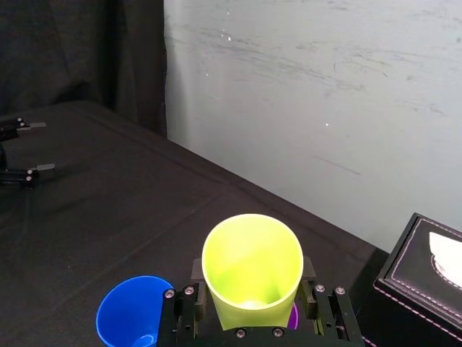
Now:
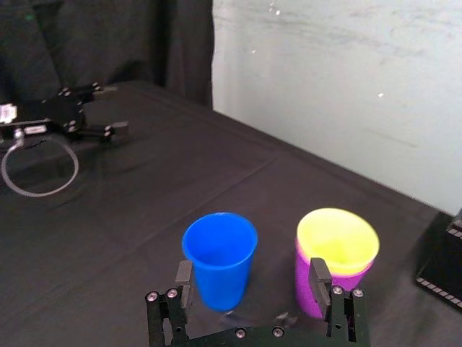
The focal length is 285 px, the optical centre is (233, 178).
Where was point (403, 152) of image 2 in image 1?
[349, 179]
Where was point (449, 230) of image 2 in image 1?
[374, 286]
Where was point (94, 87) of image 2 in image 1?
[18, 122]
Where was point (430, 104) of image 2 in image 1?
[371, 136]
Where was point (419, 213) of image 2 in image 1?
[357, 252]
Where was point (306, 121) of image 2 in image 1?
[259, 145]
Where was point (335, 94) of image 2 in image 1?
[285, 121]
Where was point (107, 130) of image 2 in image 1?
[29, 174]
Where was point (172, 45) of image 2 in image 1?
[122, 65]
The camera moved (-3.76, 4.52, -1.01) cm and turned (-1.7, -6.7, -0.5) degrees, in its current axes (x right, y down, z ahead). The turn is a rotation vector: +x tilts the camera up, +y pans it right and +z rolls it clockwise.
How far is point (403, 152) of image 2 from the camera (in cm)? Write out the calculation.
In image 1: (349, 179)
Lens distortion: small
With the camera's turn undone = (349, 179) rotated by (1.7, 6.7, 0.5) degrees = (390, 172)
Disparity in y = 172 − 152 = 20 px
Pixels from centre = 172 − 178 = -6 px
Depth = (focal length × move down − pixels from centre × move ahead) / disparity = (285 × 4.52 − (-6) × (-1.01)) / 20 = (1288.2 − 6.06) / 20 = 1282.14 / 20 = 64.1 cm
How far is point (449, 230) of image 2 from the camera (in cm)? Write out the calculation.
In image 1: (374, 286)
Lens distortion: small
With the camera's turn undone = (374, 286) rotated by (1.7, 6.7, 0.5) degrees = (415, 285)
Disparity in y = 285 − 230 = 55 px
Pixels from centre = 285 − 178 = 107 px
Depth = (focal length × move down − pixels from centre × move ahead) / disparity = (285 × 4.52 − 107 × (-1.01)) / 55 = (1288.2 − (-108.07)) / 55 = 1396.27 / 55 = 25.4 cm
